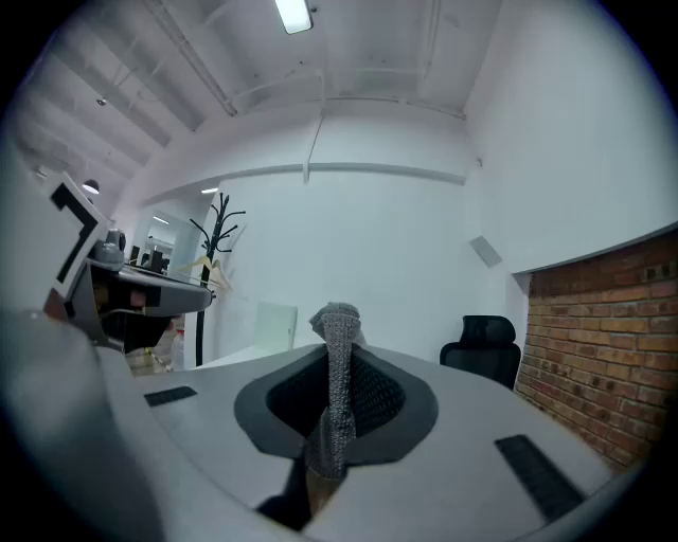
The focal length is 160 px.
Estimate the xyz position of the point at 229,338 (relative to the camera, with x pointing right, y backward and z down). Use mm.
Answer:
(-877, -1065, 558)

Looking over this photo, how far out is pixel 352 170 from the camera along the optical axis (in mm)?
1163

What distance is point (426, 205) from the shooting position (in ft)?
3.38

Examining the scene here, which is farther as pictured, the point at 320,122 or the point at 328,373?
the point at 320,122

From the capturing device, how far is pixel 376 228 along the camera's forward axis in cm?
105.3

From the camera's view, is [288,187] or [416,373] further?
[288,187]

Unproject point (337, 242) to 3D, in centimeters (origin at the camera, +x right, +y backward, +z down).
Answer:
(-2.0, -107.4, -16.8)

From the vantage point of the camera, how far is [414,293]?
3.075 ft

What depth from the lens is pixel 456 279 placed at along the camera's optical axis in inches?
35.83

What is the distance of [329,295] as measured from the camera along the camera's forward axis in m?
1.01

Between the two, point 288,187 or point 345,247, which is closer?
point 345,247

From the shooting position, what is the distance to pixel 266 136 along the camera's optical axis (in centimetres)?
134.8

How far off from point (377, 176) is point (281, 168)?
828 millimetres

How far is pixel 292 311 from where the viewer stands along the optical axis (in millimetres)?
952

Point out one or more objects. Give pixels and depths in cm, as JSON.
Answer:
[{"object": "grey knitted cloth", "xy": [336, 401], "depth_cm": 8.4}]

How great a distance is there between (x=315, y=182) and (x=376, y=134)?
2.255ft

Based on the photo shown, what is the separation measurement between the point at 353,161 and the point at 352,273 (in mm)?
863

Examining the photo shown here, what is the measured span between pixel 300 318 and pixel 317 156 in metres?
1.27
